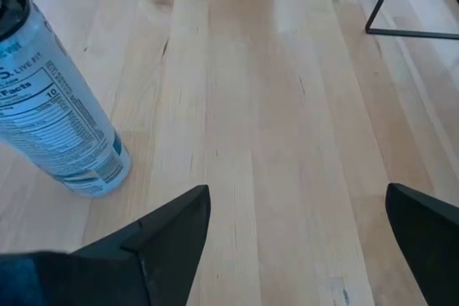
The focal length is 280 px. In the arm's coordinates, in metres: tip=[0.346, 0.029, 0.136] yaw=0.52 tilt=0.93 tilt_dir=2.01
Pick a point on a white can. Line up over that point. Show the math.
White can: at (55, 127)
Where the gripper would land: (265, 266)
Error right in the image ≈ -0.132 m
Error up in the image ≈ 0.054 m
Image right, in the arm's axes = (cos(yaw), sin(yaw)) = (cos(0.52), sin(0.52)) = (0.868, 0.497)
Image up, in the arm's axes = (-sin(yaw), cos(yaw)) = (-0.497, 0.868)
Move = error right · image right + error up · image up = -0.132 · (0.868, 0.497) + 0.054 · (-0.497, 0.868) = (-0.141, -0.019) m
Target = tip + move = (0.346, 0.029) + (-0.141, -0.019) = (0.205, 0.010) m
Length of the move = √((-0.141)² + (-0.019)²) = 0.142 m
Lined up already (within 0.02 m)? 0.142 ≥ 0.02, so no
